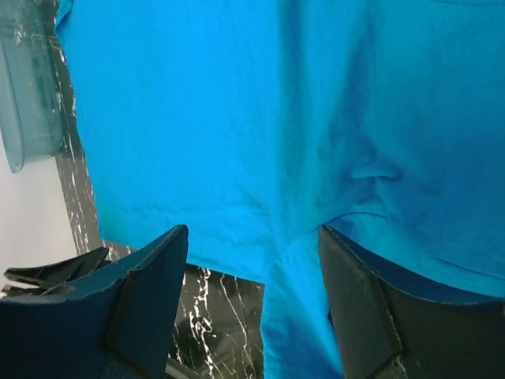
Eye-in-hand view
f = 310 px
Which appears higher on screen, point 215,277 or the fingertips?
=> The fingertips
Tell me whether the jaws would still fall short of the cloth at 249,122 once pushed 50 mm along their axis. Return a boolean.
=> True
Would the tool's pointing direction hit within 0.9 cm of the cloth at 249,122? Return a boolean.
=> False
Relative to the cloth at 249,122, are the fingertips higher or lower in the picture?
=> Lower
